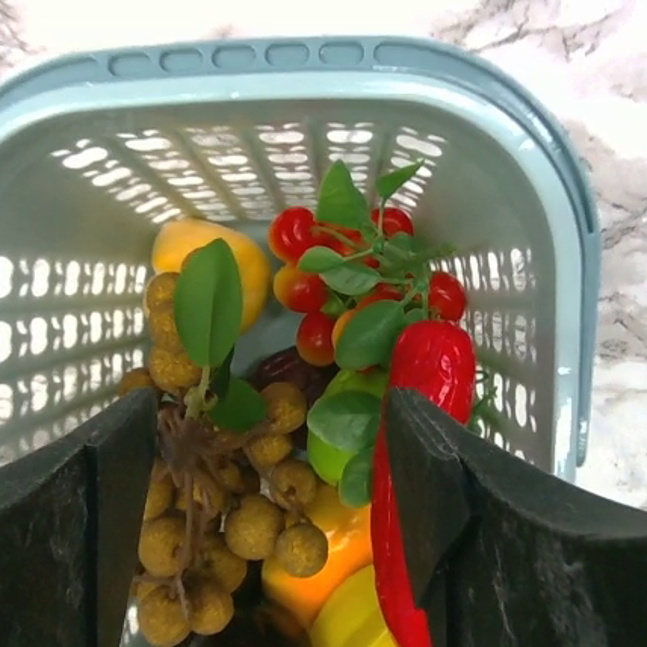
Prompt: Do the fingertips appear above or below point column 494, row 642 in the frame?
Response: above

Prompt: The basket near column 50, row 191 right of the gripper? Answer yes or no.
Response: no

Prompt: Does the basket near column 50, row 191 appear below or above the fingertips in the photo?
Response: above

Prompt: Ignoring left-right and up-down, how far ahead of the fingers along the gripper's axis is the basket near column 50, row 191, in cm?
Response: 8.6 centimeters

